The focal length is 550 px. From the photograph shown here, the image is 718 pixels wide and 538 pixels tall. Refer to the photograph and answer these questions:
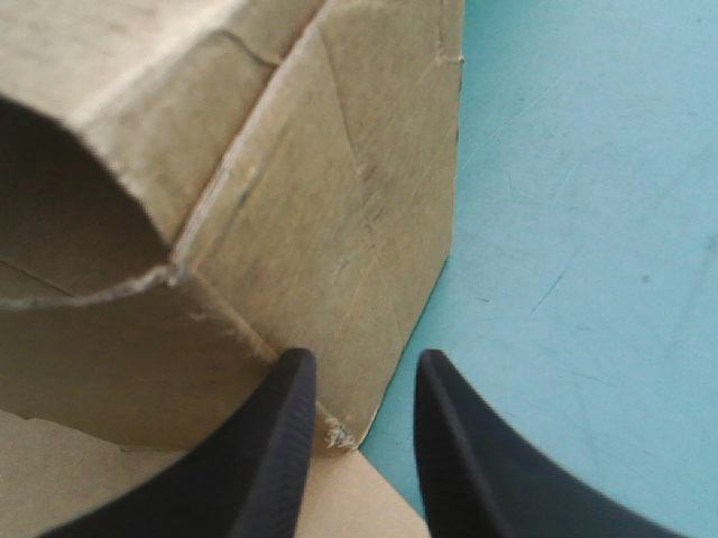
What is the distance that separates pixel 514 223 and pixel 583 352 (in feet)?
0.225

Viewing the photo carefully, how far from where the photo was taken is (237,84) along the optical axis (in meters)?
0.081

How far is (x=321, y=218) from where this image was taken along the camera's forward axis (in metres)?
0.117

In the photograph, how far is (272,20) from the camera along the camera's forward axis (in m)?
0.083

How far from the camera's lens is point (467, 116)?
0.306 metres

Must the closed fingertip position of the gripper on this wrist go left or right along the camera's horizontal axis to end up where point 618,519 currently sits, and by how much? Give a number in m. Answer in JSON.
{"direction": "right", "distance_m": 0.028}

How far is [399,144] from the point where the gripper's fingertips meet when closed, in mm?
63

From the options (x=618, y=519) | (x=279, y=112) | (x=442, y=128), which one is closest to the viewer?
(x=618, y=519)

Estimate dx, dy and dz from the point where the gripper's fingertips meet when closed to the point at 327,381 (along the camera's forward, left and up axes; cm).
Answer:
(3.8, 1.0, -0.8)

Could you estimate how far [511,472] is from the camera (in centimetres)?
7.4

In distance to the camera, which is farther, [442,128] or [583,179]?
[583,179]

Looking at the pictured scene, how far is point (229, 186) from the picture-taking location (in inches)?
3.35

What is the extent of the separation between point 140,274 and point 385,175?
0.244ft

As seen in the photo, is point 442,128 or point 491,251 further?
point 491,251

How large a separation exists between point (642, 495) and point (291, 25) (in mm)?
223

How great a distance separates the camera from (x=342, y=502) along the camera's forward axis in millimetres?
218

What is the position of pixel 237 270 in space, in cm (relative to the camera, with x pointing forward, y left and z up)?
(9.4, 2.0, -0.5)

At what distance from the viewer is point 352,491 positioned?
22.0cm

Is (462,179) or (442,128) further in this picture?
(462,179)

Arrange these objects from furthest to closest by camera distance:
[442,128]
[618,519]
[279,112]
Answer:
[442,128]
[279,112]
[618,519]

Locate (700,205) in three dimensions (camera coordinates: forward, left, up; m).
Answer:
(0.272, -0.166, 0.018)

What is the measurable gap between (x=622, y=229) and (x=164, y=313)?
0.779 ft

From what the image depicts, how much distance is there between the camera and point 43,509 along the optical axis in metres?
0.228

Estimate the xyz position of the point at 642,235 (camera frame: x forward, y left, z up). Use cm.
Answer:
(26.7, -13.6, 0.3)

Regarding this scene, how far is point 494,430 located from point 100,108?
0.071 m

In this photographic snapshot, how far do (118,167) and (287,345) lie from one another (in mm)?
66

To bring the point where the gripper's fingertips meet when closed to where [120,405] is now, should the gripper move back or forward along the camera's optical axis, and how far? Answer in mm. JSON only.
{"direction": "forward", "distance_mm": 43}
